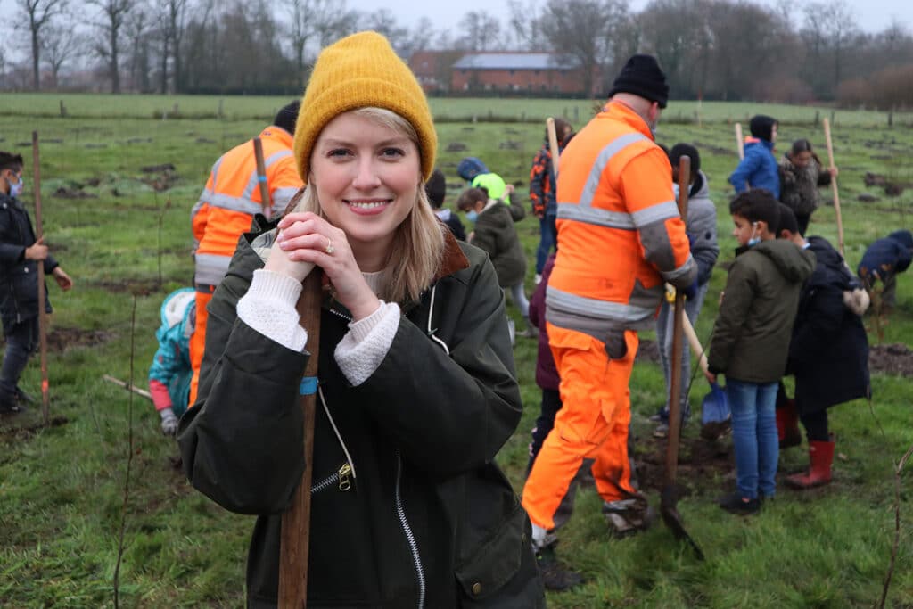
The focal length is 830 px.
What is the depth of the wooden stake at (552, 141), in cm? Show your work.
Edges: (549, 117), (558, 171)
True size ≈ 42.4 cm
Size in the image = √((558 − 549)² + (171 − 117)²) = 55 px
Depth = focal length × true size / size in the image = 830 × 42.4 / 55 = 639.9 cm
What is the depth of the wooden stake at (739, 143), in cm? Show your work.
Edges: (737, 122), (742, 158)
True size ≈ 37.0 cm
Size in the image = √((742 − 737)² + (158 − 122)²) = 36 px
Depth = focal length × true size / size in the image = 830 × 37.0 / 36 = 853.1 cm
